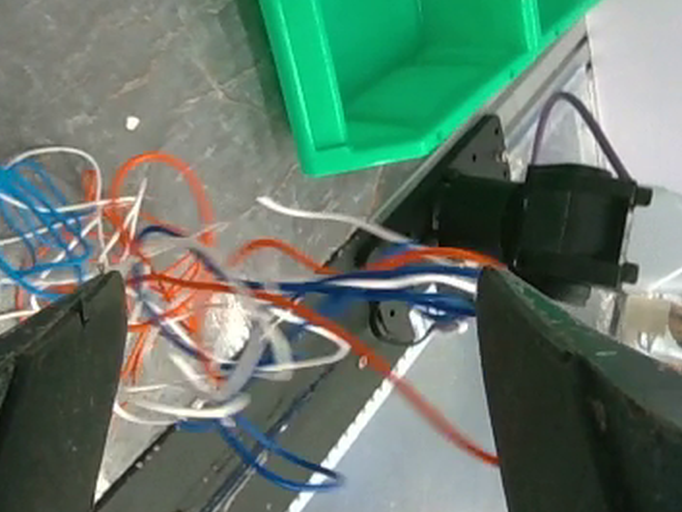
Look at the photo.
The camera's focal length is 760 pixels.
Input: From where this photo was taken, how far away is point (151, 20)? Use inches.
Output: approx. 13.7in
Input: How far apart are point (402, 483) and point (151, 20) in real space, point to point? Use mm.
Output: approx. 404mm
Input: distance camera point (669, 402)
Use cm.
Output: approx. 8.4cm
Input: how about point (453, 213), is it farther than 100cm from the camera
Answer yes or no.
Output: no
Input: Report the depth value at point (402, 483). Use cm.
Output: approx. 59.9cm
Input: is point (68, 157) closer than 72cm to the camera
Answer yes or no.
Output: yes
